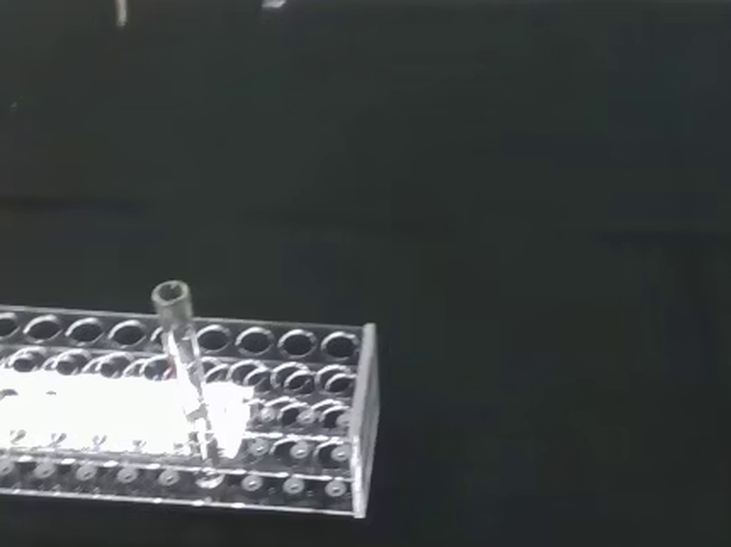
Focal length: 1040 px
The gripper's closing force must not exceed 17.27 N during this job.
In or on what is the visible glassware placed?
In a clear rack with round holes.

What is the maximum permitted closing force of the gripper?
17.27 N.

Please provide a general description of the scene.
A transparent rack with rows of round holes rests on a dark surface at the lower left, holding a single glass test tube that leans slightly. A bright white glare covers part of the rack. Most of the remaining view is dark and empty.

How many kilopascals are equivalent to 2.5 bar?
A pressure of 2.5 bar is equivalent to 250 kilopascals.

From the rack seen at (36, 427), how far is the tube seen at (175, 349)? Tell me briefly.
They're about 124 mm apart.

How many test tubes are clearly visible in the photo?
One.

